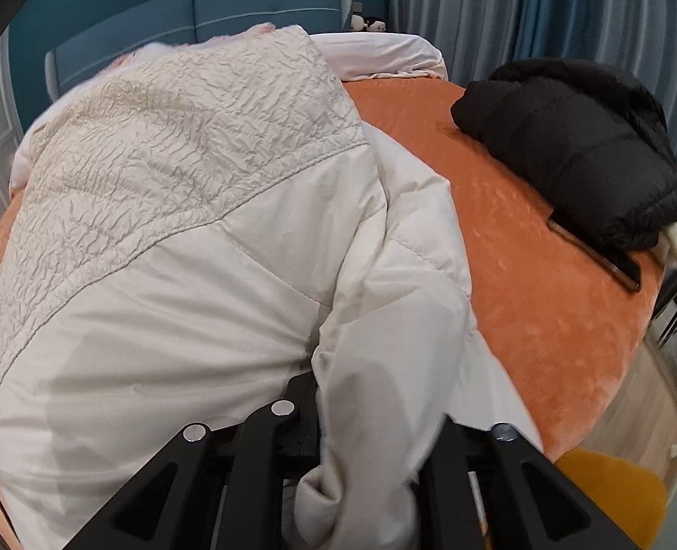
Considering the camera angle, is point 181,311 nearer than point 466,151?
Yes

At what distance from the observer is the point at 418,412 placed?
0.064m

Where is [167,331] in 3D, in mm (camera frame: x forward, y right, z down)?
(80, -55, 18)

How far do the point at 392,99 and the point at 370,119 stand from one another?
0.641 ft

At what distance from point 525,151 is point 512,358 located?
0.347m

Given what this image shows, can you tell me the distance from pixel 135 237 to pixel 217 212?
0.031 metres

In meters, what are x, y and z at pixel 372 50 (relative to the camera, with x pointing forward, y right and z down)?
(0.751, 0.105, -0.757)

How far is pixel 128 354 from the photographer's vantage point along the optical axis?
72mm

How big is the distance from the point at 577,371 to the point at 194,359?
0.839ft

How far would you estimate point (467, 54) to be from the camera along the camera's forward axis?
1109 millimetres

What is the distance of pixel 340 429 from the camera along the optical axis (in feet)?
0.217

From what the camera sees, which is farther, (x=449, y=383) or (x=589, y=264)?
(x=589, y=264)

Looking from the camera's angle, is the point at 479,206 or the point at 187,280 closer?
the point at 187,280

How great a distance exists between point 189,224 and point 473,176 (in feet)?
1.224

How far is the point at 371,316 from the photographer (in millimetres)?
80

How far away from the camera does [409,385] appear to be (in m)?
0.067

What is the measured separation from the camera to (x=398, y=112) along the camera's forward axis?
0.528 metres

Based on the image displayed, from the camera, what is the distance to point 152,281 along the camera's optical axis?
80 mm

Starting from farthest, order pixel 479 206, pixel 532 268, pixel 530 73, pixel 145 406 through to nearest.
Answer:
1. pixel 530 73
2. pixel 479 206
3. pixel 532 268
4. pixel 145 406

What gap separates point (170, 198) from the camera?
84mm

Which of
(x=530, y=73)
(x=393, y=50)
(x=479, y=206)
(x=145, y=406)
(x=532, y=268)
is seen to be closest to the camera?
(x=145, y=406)

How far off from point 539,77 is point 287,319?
1.884ft

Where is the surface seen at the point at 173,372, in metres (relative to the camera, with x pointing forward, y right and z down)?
(0.078, -0.054, 0.031)
